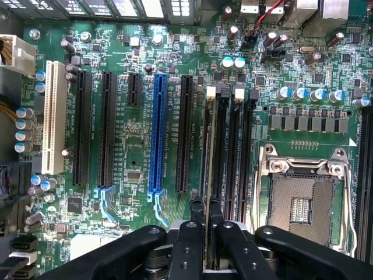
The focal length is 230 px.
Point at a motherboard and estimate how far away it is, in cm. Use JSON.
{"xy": [135, 146], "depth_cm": 18.5}
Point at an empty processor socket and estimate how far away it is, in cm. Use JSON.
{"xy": [303, 201], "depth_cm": 18.1}
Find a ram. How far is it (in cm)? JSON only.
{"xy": [208, 152], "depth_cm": 18.2}
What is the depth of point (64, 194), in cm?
18.7
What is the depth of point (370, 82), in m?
0.180
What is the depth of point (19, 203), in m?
0.176
